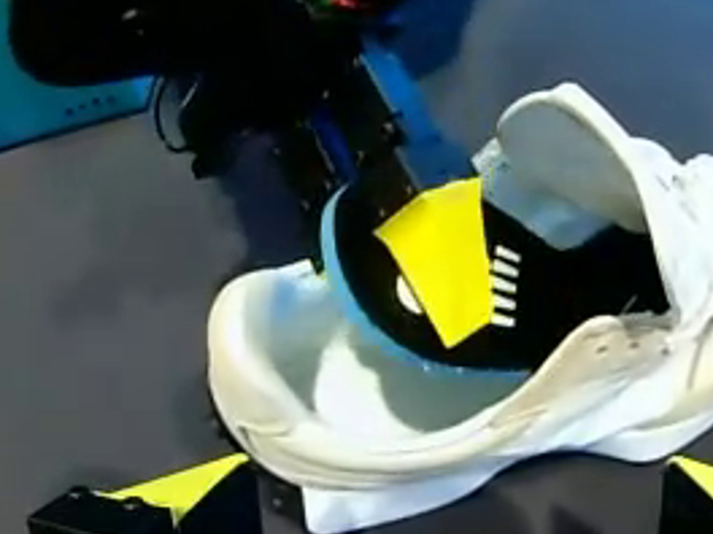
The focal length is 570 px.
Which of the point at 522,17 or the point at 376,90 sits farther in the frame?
the point at 522,17

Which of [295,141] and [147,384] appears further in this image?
[147,384]

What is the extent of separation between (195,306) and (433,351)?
0.19 metres

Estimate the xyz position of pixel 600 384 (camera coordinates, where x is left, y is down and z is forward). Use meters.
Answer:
(-0.076, 0.038, 0.167)

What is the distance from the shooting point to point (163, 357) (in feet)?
0.97

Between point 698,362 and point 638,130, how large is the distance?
20.1 cm

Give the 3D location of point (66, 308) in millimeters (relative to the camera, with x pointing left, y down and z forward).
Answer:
(183, 26, 325)

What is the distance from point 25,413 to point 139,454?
0.286 feet

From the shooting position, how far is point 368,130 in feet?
0.47

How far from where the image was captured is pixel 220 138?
0.19m

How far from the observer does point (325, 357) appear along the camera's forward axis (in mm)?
191

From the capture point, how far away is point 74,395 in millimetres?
291

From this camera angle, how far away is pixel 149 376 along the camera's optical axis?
292 mm

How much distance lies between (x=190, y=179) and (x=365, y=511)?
0.789 feet

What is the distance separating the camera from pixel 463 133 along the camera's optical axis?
35.4 cm

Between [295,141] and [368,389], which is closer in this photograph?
[295,141]

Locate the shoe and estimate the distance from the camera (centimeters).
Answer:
[660, 333], 16.0 centimeters

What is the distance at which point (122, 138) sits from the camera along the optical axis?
1.317 feet
